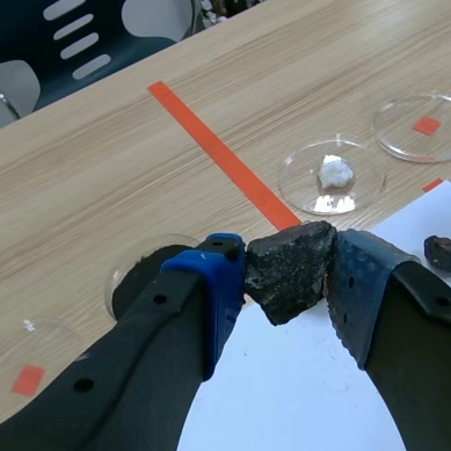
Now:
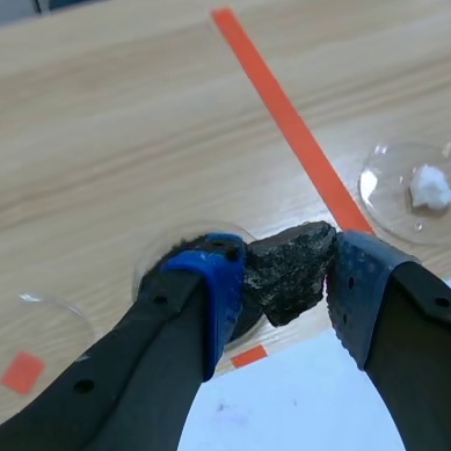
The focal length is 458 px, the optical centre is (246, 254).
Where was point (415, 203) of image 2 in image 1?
[324, 185]
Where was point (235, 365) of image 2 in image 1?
hidden
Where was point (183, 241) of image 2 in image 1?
[142, 258]
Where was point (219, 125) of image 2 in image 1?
[163, 166]
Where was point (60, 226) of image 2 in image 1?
[47, 267]
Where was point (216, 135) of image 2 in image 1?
[161, 174]
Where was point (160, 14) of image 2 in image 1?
[107, 97]
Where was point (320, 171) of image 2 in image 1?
[246, 180]
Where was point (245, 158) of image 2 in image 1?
[185, 185]
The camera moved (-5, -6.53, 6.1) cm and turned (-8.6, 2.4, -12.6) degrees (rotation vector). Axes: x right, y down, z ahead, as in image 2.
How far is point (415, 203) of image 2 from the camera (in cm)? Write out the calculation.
Same point in image 1: (324, 185)
Lens distortion: small
With the camera's turn undone = (324, 185) rotated by (8.6, -2.4, 12.6) degrees = (328, 131)
Parallax in x = 328 − 415 = -87 px
Pixels from centre = 328 − 246 = 82 px
Depth = (focal length × move right − pixels from centre × move ahead) / parallax = (458 × (-5) − 82 × 6.1) / (-87) = (-2290 − 500.2) / (-87) = -2790.2 / (-87) = 32.1 cm
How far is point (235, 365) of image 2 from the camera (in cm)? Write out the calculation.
Same point in image 1: hidden, so can't triangulate
Depth by eye ≈ 26.6 cm
